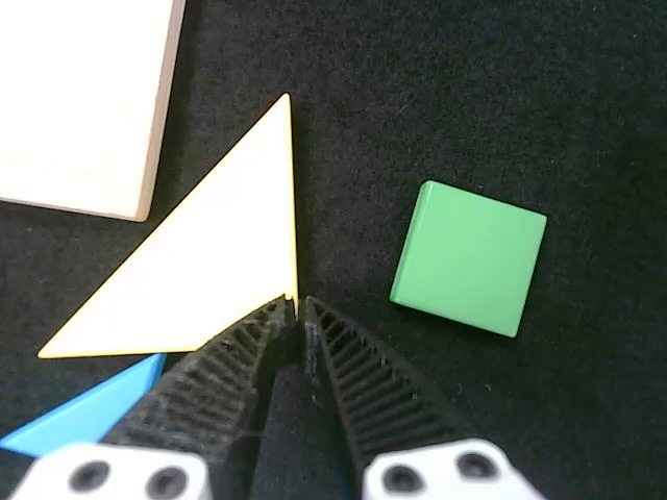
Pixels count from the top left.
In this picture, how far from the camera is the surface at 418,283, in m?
Close to 0.125 meters.
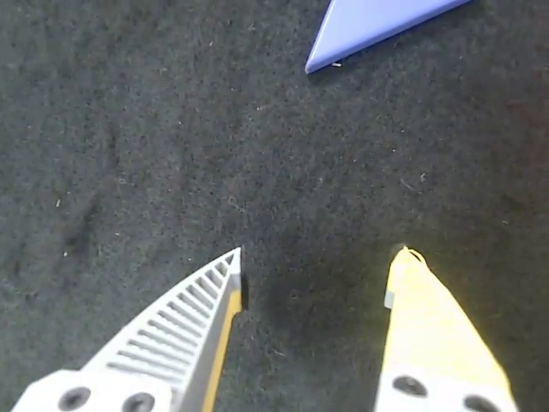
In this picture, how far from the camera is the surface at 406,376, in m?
Close to 0.075 meters.
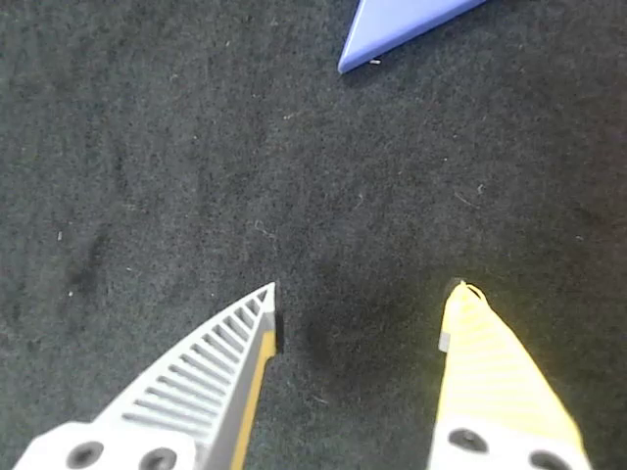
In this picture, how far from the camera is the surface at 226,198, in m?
Close to 0.144 meters.
